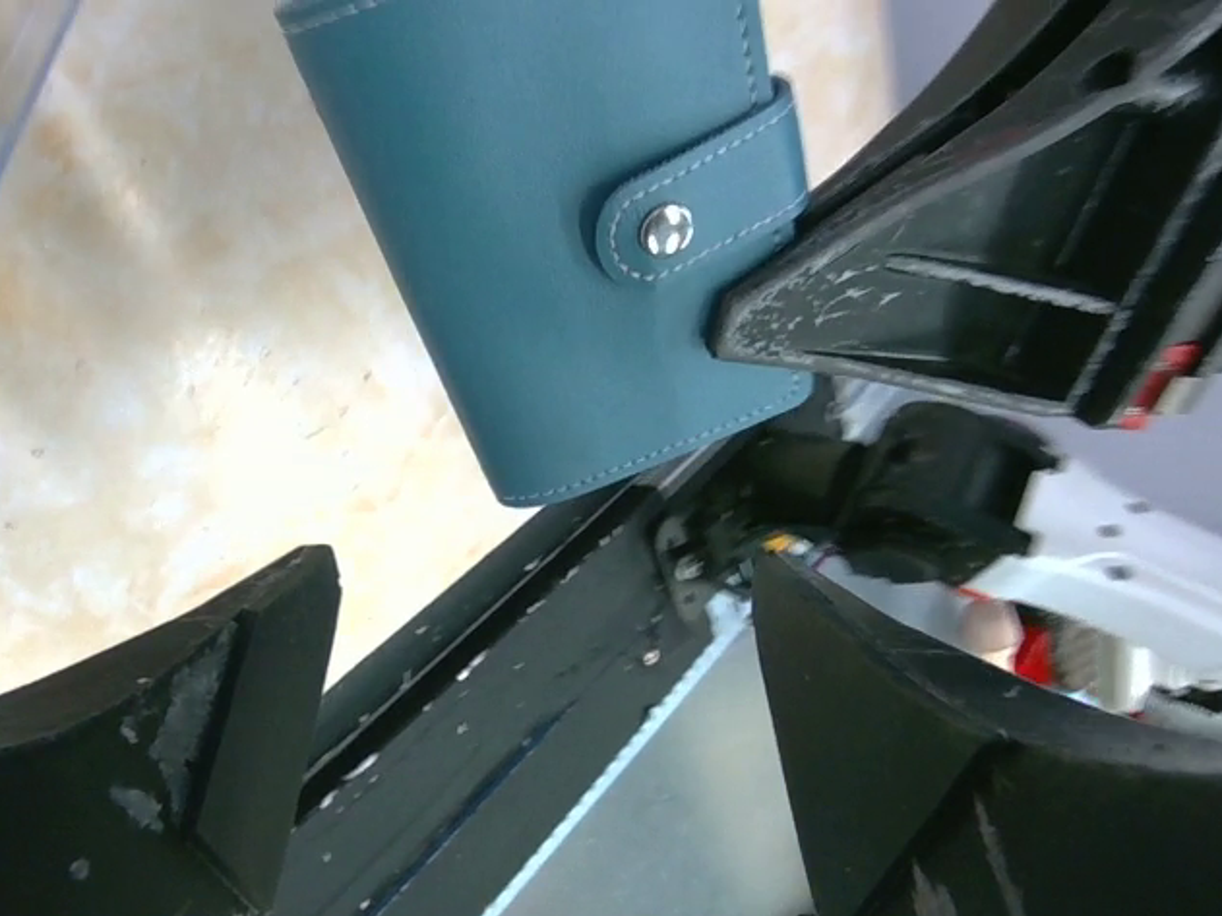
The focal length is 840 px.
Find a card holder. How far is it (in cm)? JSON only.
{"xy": [562, 130], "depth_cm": 13.8}
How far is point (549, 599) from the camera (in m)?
0.406
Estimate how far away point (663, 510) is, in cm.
45.2
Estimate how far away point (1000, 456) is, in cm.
39.8
